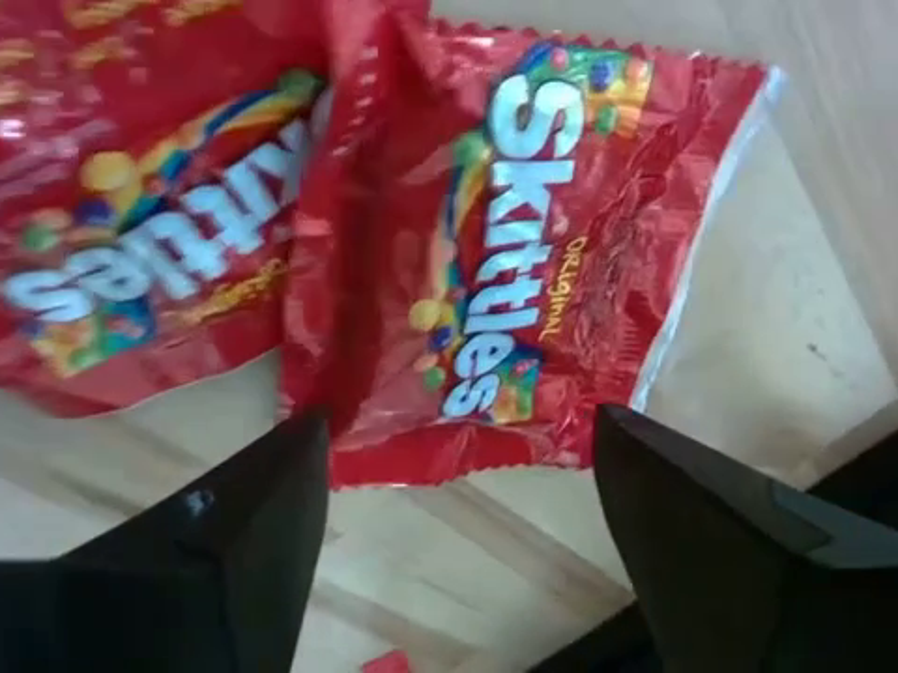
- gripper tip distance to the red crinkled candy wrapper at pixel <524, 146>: 51mm
